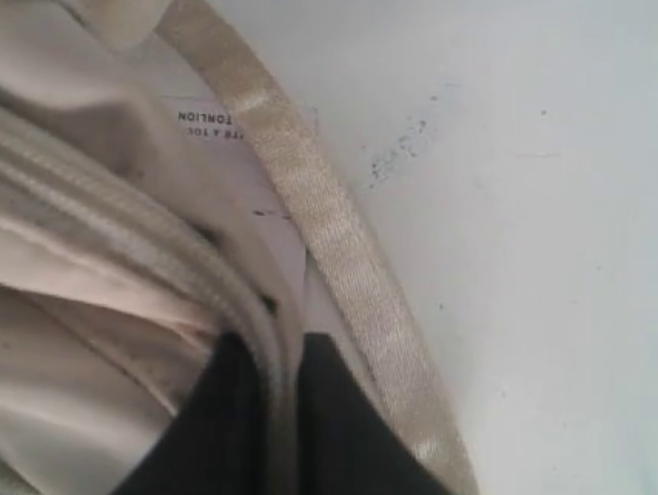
Of the spot at <390, 131> and the spot at <350, 415>, the one farther from the camera is the spot at <390, 131>.
The distance from the spot at <310, 26> to the spot at <544, 253> is 90 millimetres.
The scene depth at the spot at <492, 236> is 213 millimetres.
The distance from the camera to the spot at <553, 343> is 220 millimetres.
The spot at <350, 415> and the spot at <390, 131> are 131 millimetres apart.
The spot at <612, 65> and the spot at <492, 236> sit about 55 millimetres from each other.
Along the camera's viewing axis, the spot at <612, 65> is 205 millimetres out.
